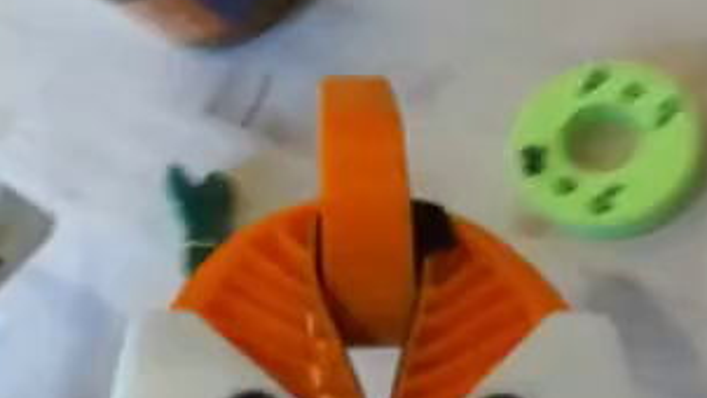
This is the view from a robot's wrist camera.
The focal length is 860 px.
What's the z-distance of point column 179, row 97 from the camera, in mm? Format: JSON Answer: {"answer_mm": 468}
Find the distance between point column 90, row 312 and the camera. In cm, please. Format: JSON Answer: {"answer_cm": 43.9}
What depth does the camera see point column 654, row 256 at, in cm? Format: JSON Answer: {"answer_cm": 32.1}
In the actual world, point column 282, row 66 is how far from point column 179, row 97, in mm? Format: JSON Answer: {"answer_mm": 65}
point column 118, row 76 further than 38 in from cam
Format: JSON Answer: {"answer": false}
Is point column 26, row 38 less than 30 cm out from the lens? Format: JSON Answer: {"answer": false}
